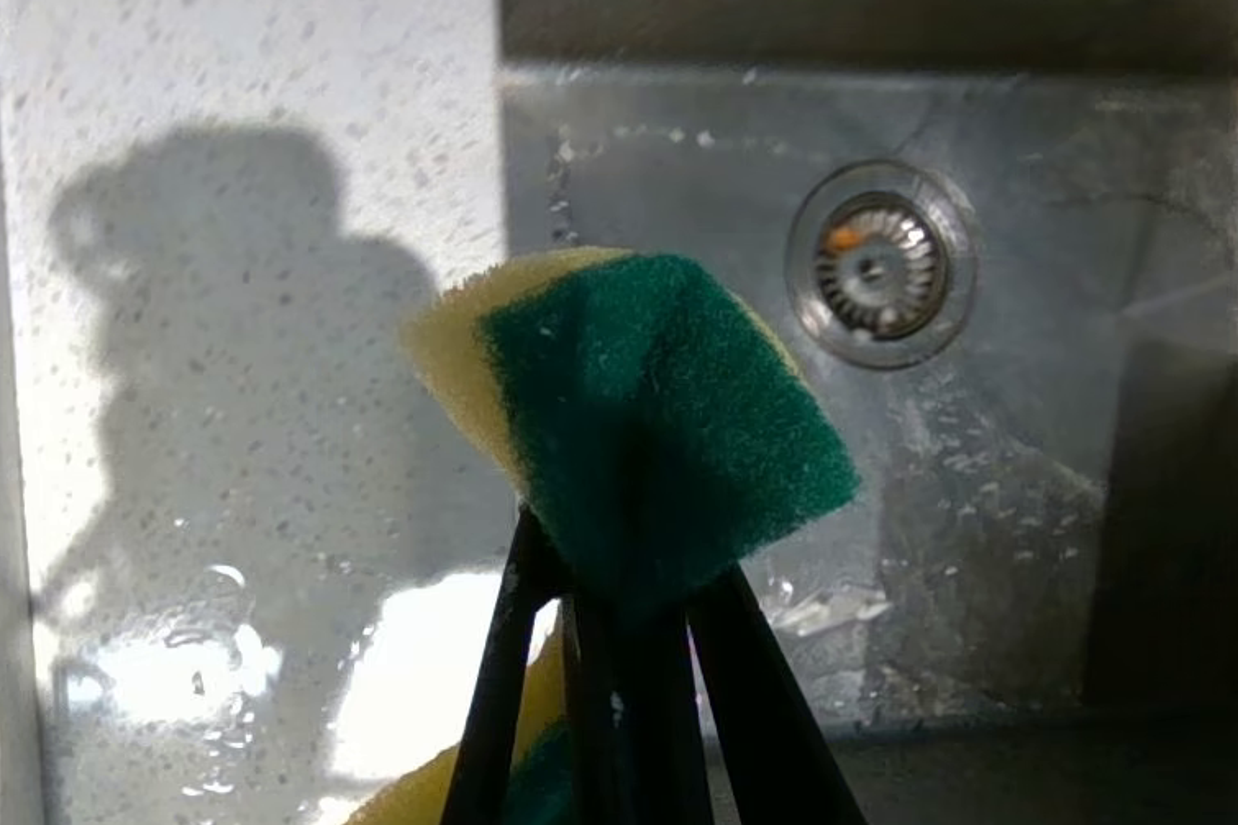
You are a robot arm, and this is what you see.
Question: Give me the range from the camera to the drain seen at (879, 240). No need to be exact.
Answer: 59 centimetres.

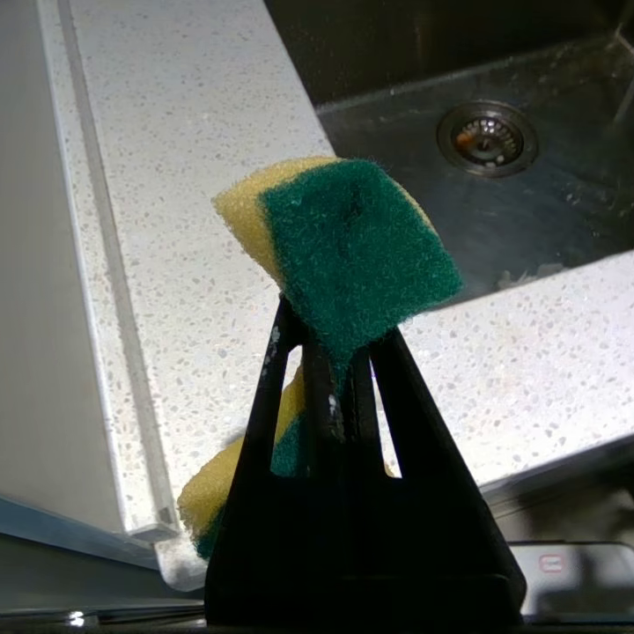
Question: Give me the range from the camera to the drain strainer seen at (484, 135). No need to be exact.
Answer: 66 centimetres.

